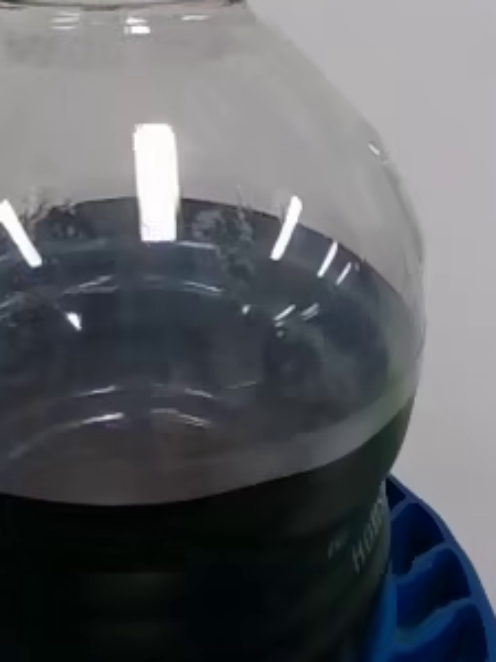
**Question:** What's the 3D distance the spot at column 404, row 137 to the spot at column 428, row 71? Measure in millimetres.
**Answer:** 19 mm

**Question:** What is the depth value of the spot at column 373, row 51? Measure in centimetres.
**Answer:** 23.4 cm

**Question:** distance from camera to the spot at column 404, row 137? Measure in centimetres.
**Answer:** 24.6 cm

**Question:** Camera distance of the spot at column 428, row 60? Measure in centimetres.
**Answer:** 23.9 cm

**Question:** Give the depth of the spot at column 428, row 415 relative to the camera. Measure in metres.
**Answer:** 0.286 m

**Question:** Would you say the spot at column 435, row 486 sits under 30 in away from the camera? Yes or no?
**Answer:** yes

